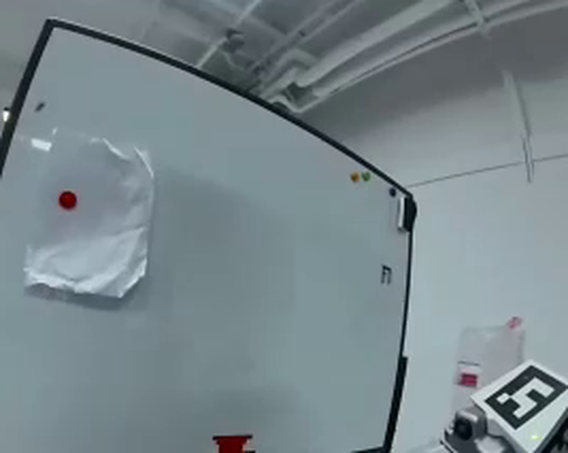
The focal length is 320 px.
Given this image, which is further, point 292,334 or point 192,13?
point 192,13

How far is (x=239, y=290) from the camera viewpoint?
2.221ft

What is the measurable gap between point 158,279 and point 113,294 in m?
0.110

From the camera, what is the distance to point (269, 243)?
2.474 feet

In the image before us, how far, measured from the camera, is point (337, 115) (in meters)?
2.632

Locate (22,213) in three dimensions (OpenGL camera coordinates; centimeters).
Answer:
(-42.9, 4.6, -43.3)

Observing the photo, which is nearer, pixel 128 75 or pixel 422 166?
pixel 128 75

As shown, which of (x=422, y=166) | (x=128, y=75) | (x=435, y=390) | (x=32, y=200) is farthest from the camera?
(x=422, y=166)

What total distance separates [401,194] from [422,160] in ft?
3.275

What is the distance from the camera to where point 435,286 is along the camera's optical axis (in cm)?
172.9

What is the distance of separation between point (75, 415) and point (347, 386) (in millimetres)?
723

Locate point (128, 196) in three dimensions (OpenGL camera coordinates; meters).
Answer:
(-0.283, 0.066, -0.561)

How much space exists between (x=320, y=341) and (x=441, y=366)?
3.627 ft

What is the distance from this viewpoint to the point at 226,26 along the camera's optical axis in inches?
90.50

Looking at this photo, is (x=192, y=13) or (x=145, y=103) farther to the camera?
(x=192, y=13)

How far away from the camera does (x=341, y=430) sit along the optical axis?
2.685 feet

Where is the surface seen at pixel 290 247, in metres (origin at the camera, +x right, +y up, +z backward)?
(0.016, -0.050, -0.795)

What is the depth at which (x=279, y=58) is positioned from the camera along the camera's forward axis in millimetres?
2443

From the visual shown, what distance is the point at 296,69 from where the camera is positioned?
2289 millimetres

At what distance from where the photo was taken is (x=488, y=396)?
23.8cm

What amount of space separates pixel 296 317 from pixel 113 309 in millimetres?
437

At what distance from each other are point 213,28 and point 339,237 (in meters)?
2.317

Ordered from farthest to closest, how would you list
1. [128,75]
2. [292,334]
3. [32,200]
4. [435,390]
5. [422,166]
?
[422,166], [435,390], [292,334], [128,75], [32,200]
